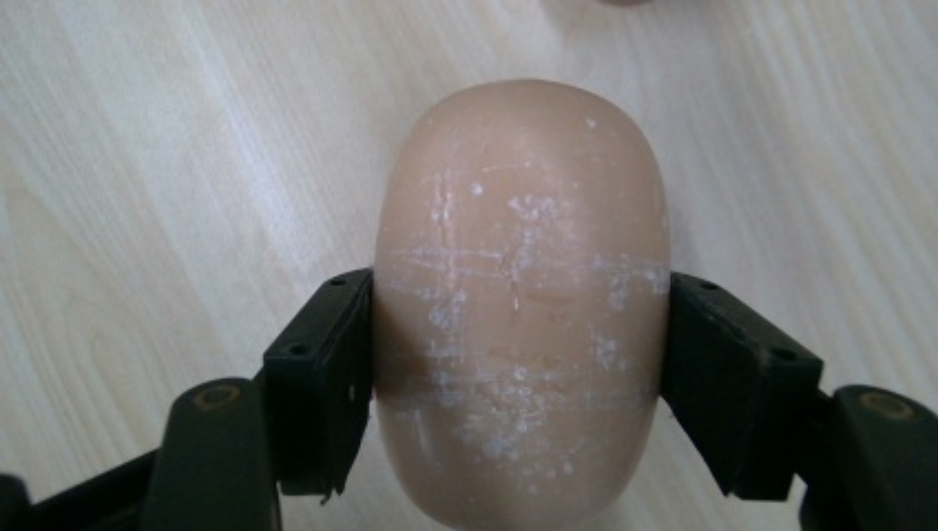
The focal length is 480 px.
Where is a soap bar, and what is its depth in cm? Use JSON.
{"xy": [523, 271], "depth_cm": 7.4}
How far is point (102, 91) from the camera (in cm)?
14.6
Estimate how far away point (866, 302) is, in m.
0.148
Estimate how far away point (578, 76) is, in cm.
14.4
